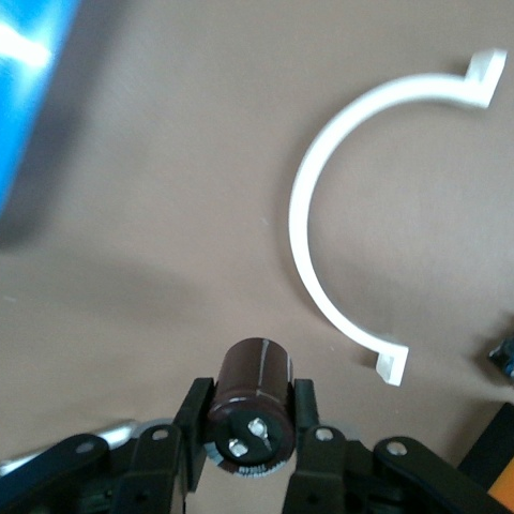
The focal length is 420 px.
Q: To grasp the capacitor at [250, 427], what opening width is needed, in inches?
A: Roughly 1.0 inches.
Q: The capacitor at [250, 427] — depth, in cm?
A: The camera is 12.9 centimetres from the capacitor at [250, 427].
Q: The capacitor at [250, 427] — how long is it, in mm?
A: I make the capacitor at [250, 427] about 50 millimetres.
